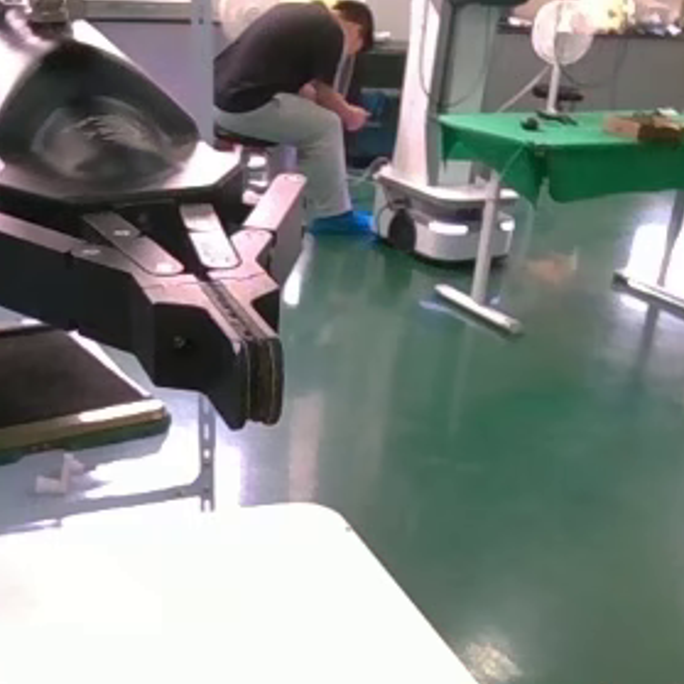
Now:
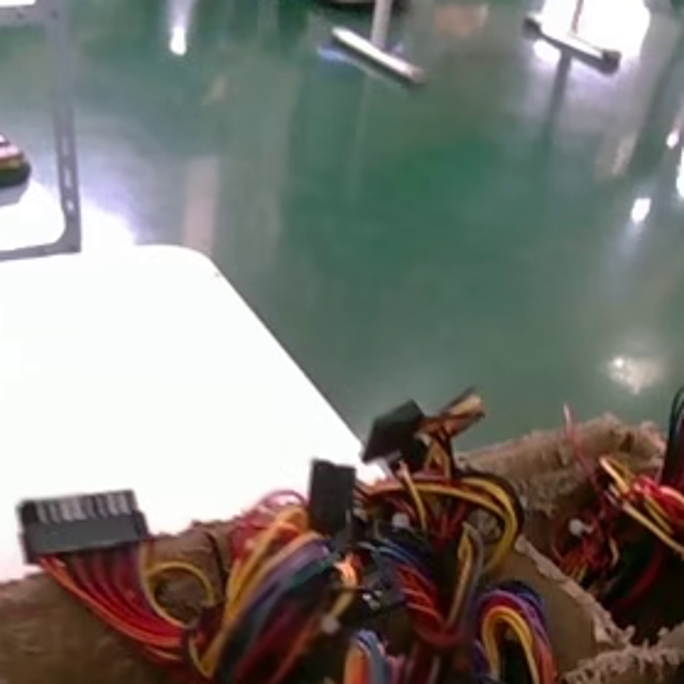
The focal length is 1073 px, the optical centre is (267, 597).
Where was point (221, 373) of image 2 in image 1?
[357, 621]
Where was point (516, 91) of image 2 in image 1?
[606, 339]
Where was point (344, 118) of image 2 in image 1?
[445, 364]
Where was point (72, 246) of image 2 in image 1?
[205, 489]
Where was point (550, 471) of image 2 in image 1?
out of view
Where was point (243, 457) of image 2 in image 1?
out of view
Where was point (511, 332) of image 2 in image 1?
[611, 562]
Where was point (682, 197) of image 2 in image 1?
out of view
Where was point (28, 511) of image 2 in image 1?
out of view
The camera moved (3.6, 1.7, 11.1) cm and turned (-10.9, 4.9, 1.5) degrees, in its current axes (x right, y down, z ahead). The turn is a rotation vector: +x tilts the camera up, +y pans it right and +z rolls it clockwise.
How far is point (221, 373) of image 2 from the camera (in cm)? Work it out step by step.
Same point in image 1: (357, 621)
Lens distortion: small
Without the rotation = (357, 621) rotated by (10.9, -4.9, -1.5) degrees = (263, 414)
Parallax in x = 263 - 221 = 42 px
Pixels from centre = 263 - 267 = -4 px
Depth = (focal length * move right - pixels from centre * move ahead) / parallax = (1073 * 3.6 - (-4) * 11.1) / 42 = (3862.8 - (-44.4)) / 42 = 3907.2 / 42 = 93.0 cm
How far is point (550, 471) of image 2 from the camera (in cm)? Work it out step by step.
Same point in image 1: out of view, so can't triangulate
Estimated depth ~ 44.4 cm
